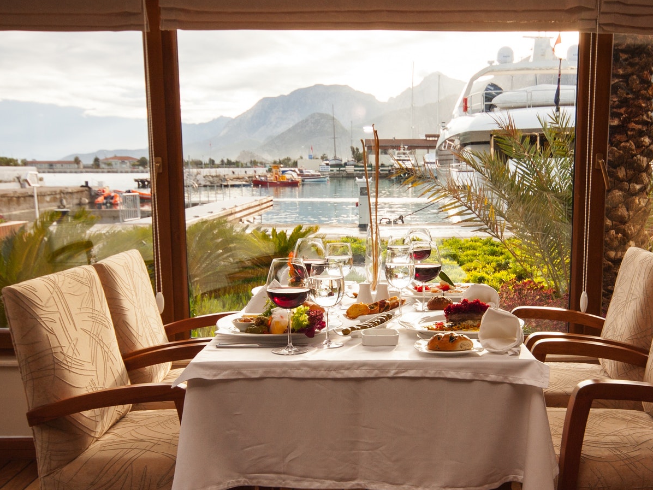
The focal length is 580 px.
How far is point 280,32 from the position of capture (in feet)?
8.88

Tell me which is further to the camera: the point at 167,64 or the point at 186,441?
the point at 167,64

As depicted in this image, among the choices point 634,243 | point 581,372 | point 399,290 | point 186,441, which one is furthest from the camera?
point 634,243

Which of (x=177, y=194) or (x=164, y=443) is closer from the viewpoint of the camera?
(x=164, y=443)

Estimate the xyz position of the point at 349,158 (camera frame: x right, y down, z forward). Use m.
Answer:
(0.12, -0.42, 2.81)

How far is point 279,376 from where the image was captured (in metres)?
1.45

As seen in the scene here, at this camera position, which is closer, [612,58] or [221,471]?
[221,471]

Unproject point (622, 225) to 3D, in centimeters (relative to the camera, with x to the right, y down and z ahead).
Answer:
(137, -9, 259)

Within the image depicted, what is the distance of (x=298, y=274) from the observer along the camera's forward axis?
161 cm

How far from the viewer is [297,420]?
1.47m

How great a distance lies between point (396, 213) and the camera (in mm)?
2767

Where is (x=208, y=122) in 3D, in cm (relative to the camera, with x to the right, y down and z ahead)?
(-54, -57, 273)

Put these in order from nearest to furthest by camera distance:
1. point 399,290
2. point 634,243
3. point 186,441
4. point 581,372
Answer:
point 186,441 → point 399,290 → point 581,372 → point 634,243

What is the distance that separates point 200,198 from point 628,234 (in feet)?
6.57

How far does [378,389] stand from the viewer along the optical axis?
1445 mm

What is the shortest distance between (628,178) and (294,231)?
5.16 ft

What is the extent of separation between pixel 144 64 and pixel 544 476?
2.27 meters

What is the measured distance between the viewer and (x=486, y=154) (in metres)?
2.63

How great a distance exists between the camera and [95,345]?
5.78ft

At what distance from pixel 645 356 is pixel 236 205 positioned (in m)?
1.84

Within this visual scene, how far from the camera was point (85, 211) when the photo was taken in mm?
2783

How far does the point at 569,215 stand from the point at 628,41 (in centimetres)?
82

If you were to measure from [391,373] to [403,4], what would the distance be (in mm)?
1607
